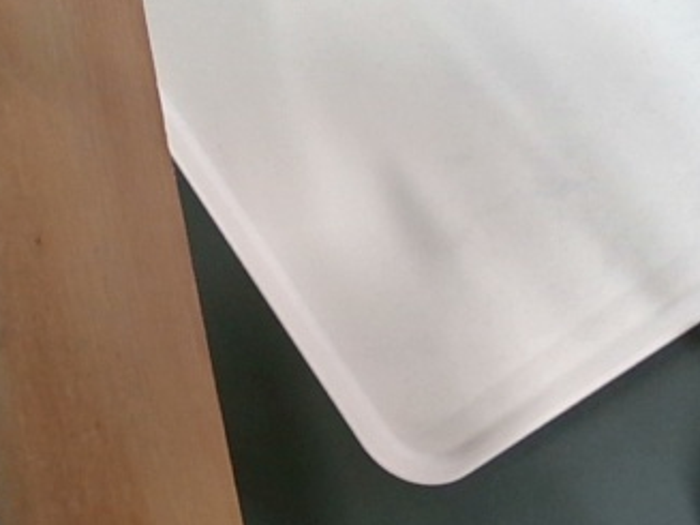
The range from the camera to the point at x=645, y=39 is thirty centimetres.
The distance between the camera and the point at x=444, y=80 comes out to thirty-three centimetres.
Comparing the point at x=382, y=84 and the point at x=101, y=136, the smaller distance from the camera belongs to the point at x=101, y=136.
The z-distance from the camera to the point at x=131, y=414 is nineteen centimetres.
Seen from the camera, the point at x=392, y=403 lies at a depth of thirty-six centimetres.
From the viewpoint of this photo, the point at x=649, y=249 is thirty centimetres away.
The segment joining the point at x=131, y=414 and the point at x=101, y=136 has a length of seven centimetres.
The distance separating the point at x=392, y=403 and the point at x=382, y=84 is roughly fourteen centimetres.
